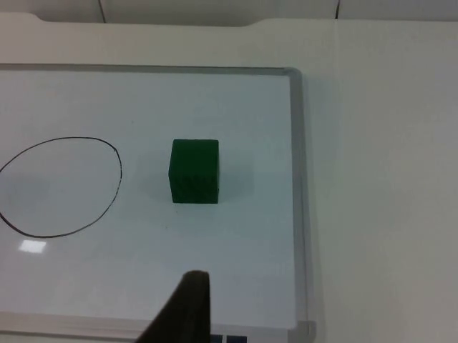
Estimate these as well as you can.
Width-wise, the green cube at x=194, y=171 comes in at 5.0cm.
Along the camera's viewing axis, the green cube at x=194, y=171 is 43.5cm out.
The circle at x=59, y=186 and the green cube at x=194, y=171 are 17.0cm apart.
